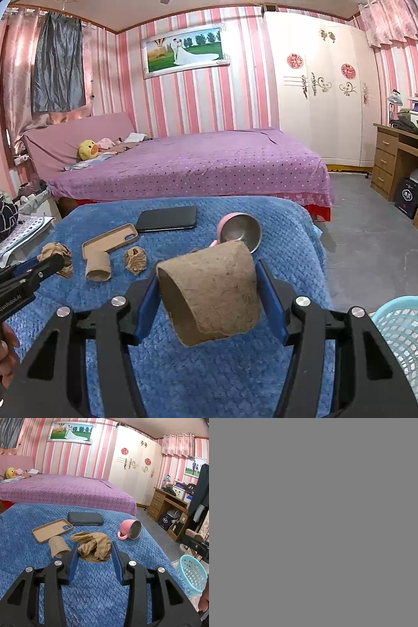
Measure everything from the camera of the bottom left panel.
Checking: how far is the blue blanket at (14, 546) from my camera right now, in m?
~0.196 m
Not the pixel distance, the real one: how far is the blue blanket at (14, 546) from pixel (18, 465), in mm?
~2317 mm
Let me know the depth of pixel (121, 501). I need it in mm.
~1099 mm
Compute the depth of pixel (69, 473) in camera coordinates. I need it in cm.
~245.1 cm
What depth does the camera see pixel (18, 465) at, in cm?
~126.3 cm
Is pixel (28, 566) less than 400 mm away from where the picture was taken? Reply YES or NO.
YES
